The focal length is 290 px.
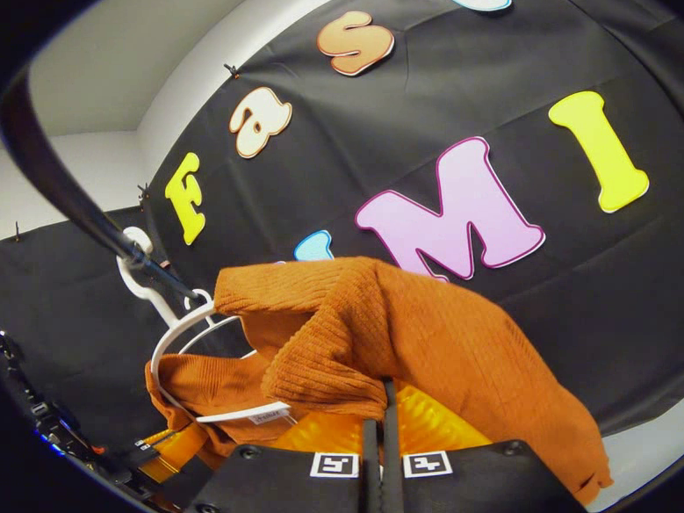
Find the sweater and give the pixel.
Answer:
(428,337)

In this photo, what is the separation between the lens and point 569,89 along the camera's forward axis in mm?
331

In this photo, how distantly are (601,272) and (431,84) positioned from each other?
1.898 ft

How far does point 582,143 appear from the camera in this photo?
1.154ft

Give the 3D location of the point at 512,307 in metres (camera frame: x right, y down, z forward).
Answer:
(0.338, 0.122, 0.481)

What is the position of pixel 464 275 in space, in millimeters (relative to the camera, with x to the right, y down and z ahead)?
(241, 44, 518)

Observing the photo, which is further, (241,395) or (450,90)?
(450,90)

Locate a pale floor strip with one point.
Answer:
(657, 442)

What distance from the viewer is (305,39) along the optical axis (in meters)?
0.592

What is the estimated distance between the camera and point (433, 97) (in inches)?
19.10

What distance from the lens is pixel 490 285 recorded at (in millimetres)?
496

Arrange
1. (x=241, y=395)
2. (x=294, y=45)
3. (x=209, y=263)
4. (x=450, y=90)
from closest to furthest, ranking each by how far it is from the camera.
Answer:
(x=241, y=395)
(x=450, y=90)
(x=294, y=45)
(x=209, y=263)

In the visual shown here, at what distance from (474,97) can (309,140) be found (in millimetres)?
404

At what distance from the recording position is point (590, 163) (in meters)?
0.354

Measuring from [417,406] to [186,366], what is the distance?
21.2 cm

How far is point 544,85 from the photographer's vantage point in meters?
0.359

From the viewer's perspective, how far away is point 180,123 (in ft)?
3.165

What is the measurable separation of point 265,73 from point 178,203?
1.959ft

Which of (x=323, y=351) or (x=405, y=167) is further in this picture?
(x=405, y=167)
